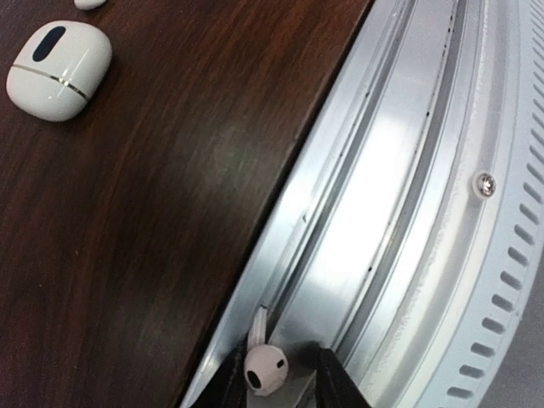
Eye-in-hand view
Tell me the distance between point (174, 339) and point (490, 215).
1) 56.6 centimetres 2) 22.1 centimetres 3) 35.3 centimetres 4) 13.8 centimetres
4)
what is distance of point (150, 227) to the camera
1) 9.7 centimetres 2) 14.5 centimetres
1)
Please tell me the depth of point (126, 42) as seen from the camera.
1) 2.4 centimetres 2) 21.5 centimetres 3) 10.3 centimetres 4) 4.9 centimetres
3)
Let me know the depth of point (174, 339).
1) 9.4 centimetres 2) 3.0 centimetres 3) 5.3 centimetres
1)
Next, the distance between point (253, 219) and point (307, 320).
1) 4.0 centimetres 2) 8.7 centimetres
1)
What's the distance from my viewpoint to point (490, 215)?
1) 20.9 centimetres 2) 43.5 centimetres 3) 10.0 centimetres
3)
